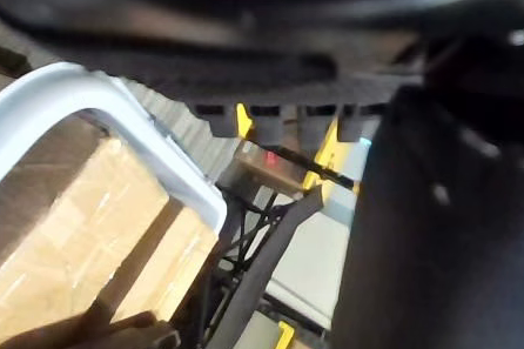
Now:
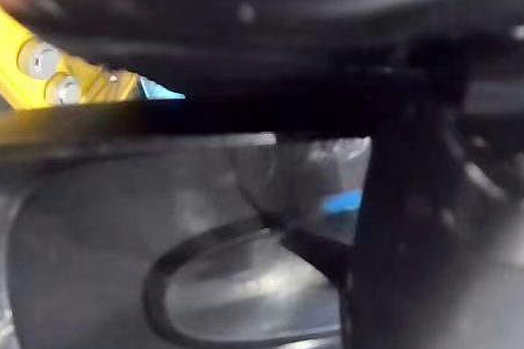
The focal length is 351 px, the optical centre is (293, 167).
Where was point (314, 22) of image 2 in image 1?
on the gripper
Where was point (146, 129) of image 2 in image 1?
moved
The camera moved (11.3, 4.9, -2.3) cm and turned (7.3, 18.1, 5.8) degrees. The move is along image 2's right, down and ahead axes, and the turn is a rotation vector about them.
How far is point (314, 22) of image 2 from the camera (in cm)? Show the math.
In image 1: it moves with the camera, so can't triangulate
Estimated depth ≈ 5.2 cm
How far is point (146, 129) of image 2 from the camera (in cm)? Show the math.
In image 1: it moved, so can't triangulate
Estimated depth ≈ 7.4 cm
